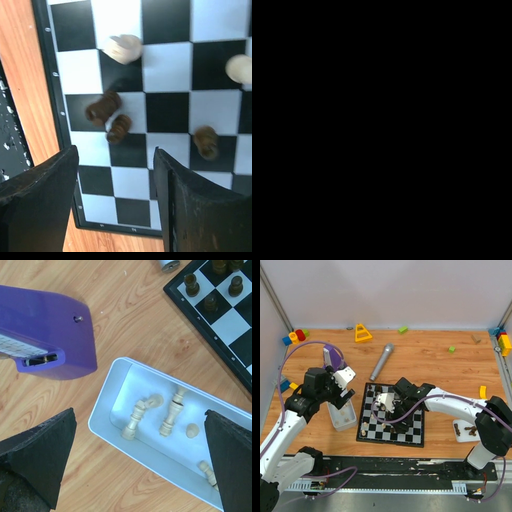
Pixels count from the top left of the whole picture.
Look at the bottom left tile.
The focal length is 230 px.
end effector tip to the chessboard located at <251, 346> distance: 175 mm
